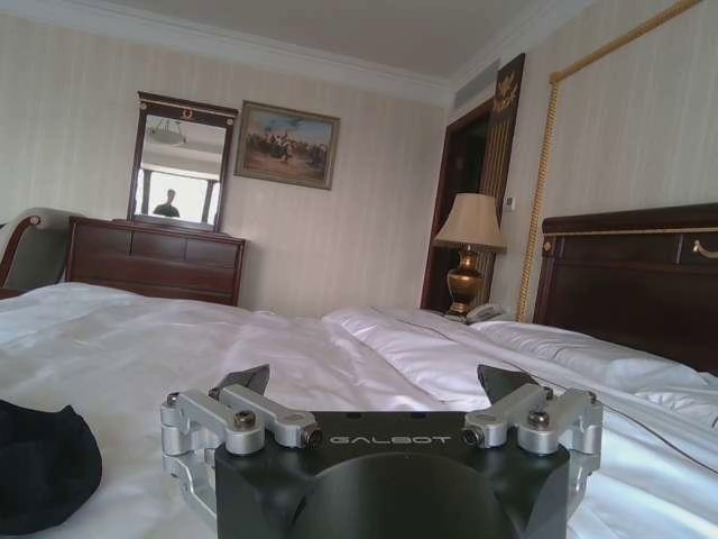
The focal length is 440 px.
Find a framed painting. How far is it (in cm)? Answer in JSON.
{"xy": [287, 146], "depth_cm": 362.5}
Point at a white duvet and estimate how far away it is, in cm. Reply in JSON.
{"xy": [101, 350], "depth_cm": 86.1}
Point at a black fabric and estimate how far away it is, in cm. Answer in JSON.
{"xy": [51, 460], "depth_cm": 41.9}
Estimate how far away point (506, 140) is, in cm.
275.9
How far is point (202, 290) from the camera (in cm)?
311.6
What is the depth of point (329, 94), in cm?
367.0
